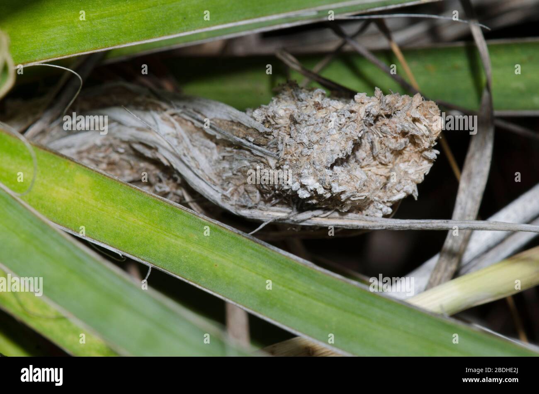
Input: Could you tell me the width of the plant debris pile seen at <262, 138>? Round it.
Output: 3 centimeters
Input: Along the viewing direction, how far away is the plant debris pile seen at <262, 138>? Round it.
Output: 11 centimeters
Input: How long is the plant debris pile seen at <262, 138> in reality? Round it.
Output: 8 centimeters
